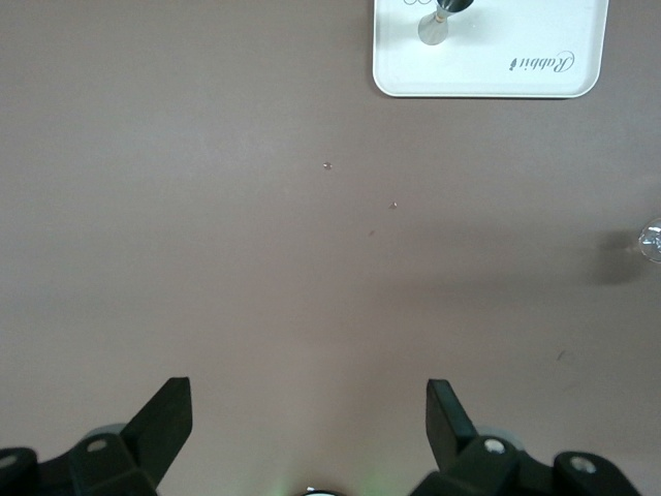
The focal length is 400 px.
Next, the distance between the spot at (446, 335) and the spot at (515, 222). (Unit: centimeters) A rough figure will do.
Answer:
Around 20 centimetres.
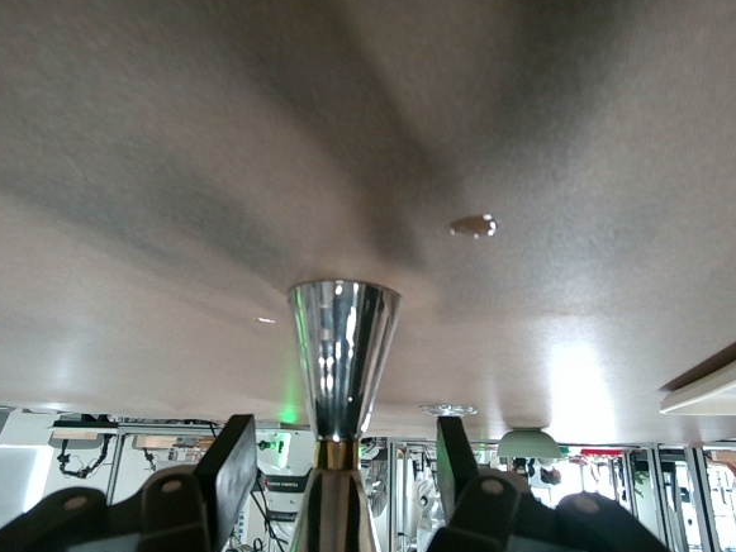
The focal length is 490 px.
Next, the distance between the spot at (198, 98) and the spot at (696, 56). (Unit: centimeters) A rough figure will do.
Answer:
Around 7 centimetres.
